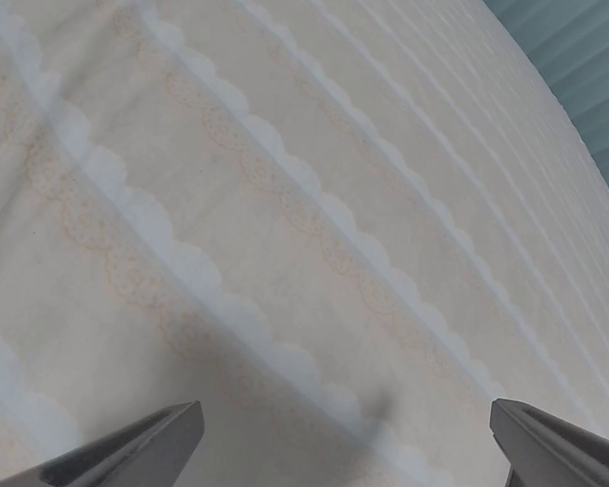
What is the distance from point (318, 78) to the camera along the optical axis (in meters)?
0.199

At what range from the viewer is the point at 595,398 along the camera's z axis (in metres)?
0.265

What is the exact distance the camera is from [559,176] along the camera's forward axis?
1.464ft

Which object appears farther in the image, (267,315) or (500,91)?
(500,91)

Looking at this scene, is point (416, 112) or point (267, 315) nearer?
point (267, 315)

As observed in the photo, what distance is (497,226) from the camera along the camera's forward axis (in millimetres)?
250

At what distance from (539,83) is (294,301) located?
106.4cm

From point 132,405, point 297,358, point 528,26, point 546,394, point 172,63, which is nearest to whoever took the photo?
point 132,405

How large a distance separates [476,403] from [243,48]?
0.268 m

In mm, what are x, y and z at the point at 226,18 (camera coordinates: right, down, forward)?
(-55, -147, 180)

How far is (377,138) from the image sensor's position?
20.6 centimetres

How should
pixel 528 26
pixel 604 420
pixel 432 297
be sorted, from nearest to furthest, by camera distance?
1. pixel 432 297
2. pixel 604 420
3. pixel 528 26

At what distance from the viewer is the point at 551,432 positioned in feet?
0.173

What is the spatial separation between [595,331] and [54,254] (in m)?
0.558

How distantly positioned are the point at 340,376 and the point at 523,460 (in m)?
0.085

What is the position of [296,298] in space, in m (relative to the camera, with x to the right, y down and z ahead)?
(-0.004, 0.024, 0.139)

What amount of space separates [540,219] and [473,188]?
0.155 metres

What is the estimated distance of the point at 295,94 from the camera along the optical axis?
0.601ft

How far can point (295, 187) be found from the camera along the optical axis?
0.159 metres

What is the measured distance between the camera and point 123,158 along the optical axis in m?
0.123

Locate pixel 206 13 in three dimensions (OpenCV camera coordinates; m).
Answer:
(-0.066, -0.147, 0.173)

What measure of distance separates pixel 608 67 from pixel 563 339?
4.715 ft
